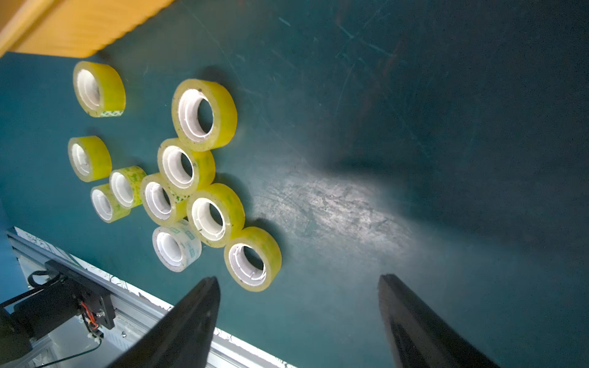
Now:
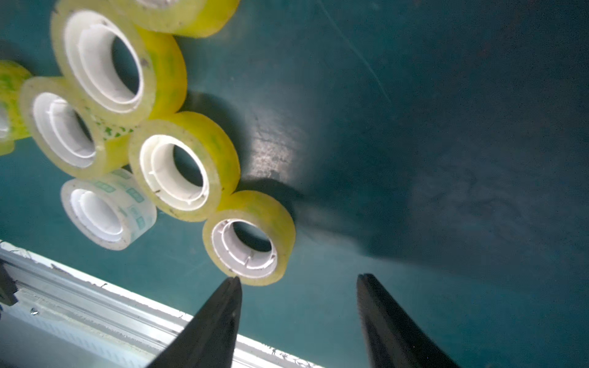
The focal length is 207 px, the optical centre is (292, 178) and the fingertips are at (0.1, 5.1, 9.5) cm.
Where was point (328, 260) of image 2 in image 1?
[304, 273]
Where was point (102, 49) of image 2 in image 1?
[177, 158]
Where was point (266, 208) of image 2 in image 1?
[258, 237]
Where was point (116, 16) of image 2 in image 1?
[183, 147]
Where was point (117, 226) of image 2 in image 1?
[179, 256]
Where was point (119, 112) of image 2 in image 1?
[183, 188]
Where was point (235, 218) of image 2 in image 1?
[240, 243]
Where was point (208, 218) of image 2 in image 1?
[226, 244]
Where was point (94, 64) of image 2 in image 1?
[173, 166]
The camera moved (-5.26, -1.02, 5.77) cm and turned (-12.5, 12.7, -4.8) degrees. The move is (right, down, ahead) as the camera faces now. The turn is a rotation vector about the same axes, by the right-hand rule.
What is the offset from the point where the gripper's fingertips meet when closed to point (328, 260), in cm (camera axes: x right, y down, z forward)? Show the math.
Same point in image 1: (304, 273)
Lens distortion: small
Without the rotation = (304, 273) rotated by (12.5, -12.7, 4.8) degrees = (253, 222)
Disparity in x = 253 - 328 = -75 px
Pixels from centre = 253 - 292 = -39 px
Depth = (focal length * move right - pixels from centre * move ahead) / disparity = (207 * (-5.26) - (-39) * 5.77) / (-75) = (-1088.82 - (-225.03)) / (-75) = -863.79 / (-75) = 11.5 cm
Right of the camera ~ 2.0 cm
Down from the camera ~ 4.3 cm
Offset = (right, down, depth) - fingertips = (2.0, 4.3, 11.5) - (0.1, 5.1, 9.5) = (1.9, -0.8, 2.0) cm
Would closing now pinch that exact spot? no
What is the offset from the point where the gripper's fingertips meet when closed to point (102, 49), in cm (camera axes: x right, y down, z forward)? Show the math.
Same point in image 1: (177, 158)
Lens distortion: small, but non-square pixels can throw off triangulation
Depth by eye ~ 9.1 cm
Right of the camera ~ -8.4 cm
Down from the camera ~ -5.3 cm
Offset = (right, down, depth) - fingertips = (-8.4, -5.3, 9.1) - (0.1, 5.1, 9.5) = (-8.5, -10.4, -0.4) cm
Would closing now pinch that exact spot? no
